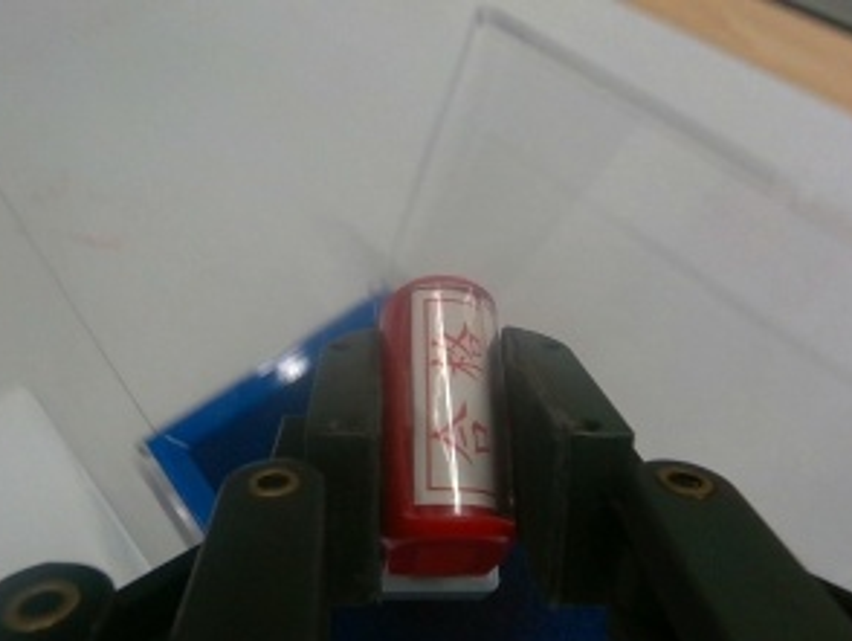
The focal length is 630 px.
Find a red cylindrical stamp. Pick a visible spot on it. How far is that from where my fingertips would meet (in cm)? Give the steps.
Where the fingertips would meet: pixel (434, 384), depth ≈ 11.2 cm
Red cylindrical stamp: pixel (447, 526), depth ≈ 8.2 cm
Ahead = object depth - fingertip depth = 8.2 - 11.2 = -3.0 cm
Right of the fingertips ≈ -0.1 cm
Down from the fingertips ≈ 1.7 cm
Straight-line distance = √(ahead² + right² + down²) = √((-3.0)² + (-0.1)² + 1.7²) = 3.4 cm
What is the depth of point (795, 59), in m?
0.32
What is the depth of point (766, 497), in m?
0.17
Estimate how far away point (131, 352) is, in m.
0.20
